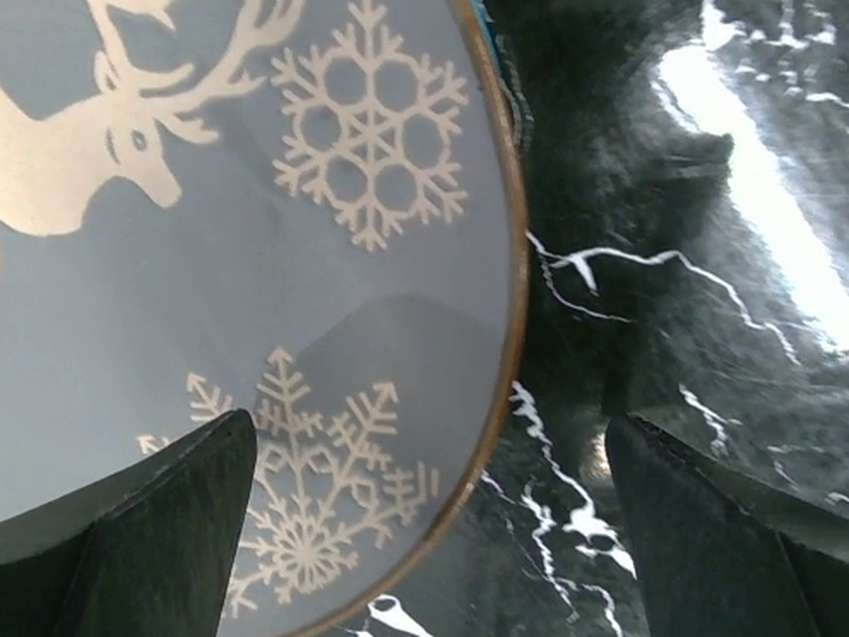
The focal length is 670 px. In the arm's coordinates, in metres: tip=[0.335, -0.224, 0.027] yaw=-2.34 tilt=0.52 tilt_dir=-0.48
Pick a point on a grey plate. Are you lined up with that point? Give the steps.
Grey plate: pixel (278, 84)
Where the gripper would land: (437, 429)
Error right in the picture ≈ -0.033 m
Error up in the picture ≈ 0.071 m
Picture right, in the arm's axes = (cos(yaw), sin(yaw)) = (cos(-2.34), sin(-2.34)) = (-0.696, -0.718)
Picture up, in the arm's axes = (-sin(yaw), cos(yaw)) = (0.718, -0.696)
Move = error right × picture right + error up × picture up = -0.033 × (-0.696, -0.718) + 0.071 × (0.718, -0.696) = (0.074, -0.026) m
Goal = tip + move = (0.335, -0.224) + (0.074, -0.026) = (0.409, -0.250) m
Distance to move = √(0.074² + (-0.026)²) = 0.078 m
Lined up (within 0.02 m)? 0.078 ≥ 0.02, so no
